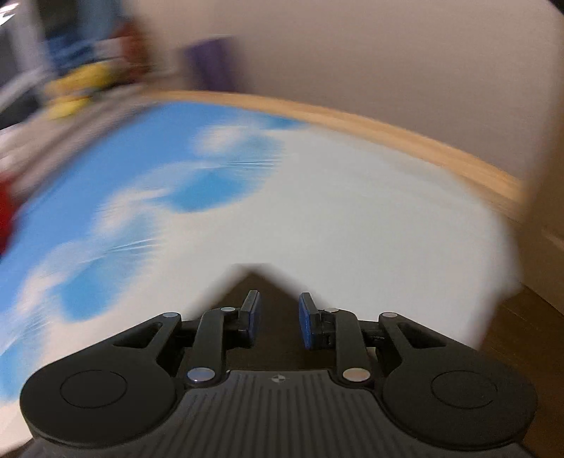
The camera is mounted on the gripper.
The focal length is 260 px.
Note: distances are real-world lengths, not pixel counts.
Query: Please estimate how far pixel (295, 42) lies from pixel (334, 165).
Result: 671 mm
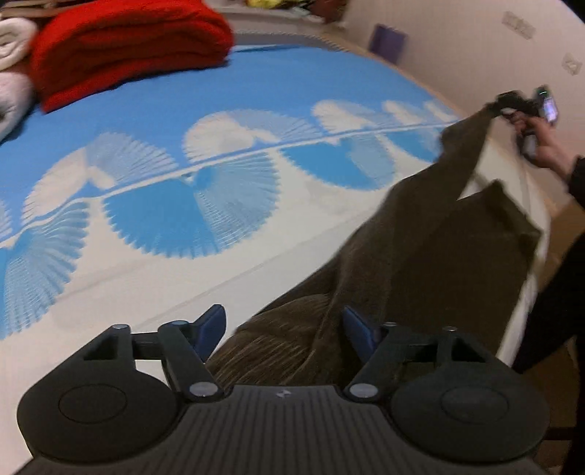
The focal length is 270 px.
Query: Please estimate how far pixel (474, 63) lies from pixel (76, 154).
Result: 1673 mm
